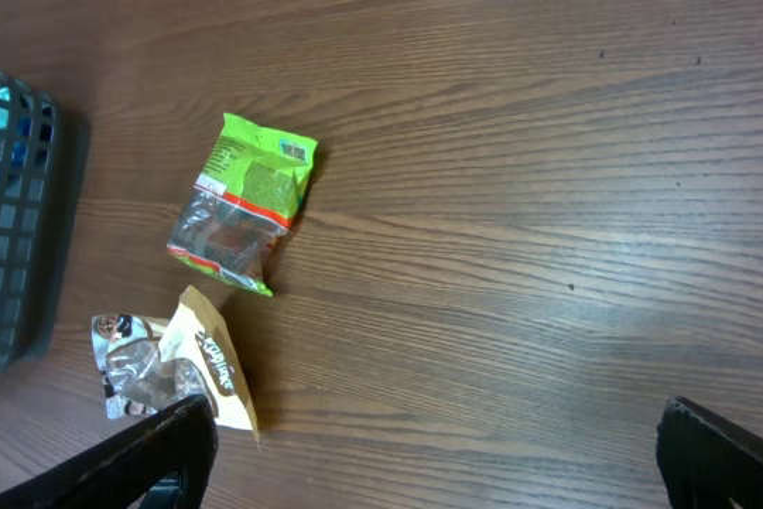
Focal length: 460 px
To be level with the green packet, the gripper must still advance 13.6 in.
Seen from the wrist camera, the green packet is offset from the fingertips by 7.7 in to the left.
